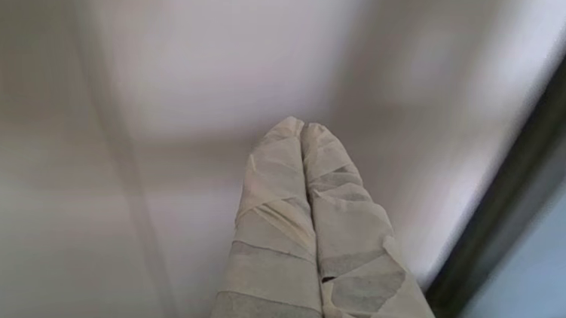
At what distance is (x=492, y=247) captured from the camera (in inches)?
34.02

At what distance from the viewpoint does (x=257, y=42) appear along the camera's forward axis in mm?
487

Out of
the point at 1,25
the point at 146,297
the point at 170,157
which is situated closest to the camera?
the point at 1,25

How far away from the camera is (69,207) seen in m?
0.617

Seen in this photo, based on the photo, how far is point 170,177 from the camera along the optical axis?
24.27 inches

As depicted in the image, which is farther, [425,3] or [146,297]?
[146,297]

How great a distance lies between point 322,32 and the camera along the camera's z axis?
0.497m

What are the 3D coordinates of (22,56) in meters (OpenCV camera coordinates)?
(-0.240, -0.094, 0.440)

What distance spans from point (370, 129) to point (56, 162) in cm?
38.1

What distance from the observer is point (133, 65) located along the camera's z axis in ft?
1.556

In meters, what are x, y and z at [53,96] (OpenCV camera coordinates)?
(-0.230, -0.063, 0.481)

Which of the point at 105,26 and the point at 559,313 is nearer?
the point at 105,26

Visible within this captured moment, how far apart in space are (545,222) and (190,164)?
52.9 centimetres

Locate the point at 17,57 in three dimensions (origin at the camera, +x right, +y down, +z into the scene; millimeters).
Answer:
(-245, -94, 440)

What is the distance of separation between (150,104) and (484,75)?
1.294 feet

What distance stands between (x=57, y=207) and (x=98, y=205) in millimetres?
50

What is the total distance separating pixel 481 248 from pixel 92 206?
0.678m

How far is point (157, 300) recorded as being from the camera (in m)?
0.870

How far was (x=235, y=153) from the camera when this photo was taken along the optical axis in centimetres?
60.6

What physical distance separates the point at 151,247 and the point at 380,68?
42.6cm

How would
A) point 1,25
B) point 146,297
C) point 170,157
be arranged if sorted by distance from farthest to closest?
1. point 146,297
2. point 170,157
3. point 1,25

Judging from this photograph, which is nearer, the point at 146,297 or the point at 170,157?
the point at 170,157

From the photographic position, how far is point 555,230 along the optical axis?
768 millimetres
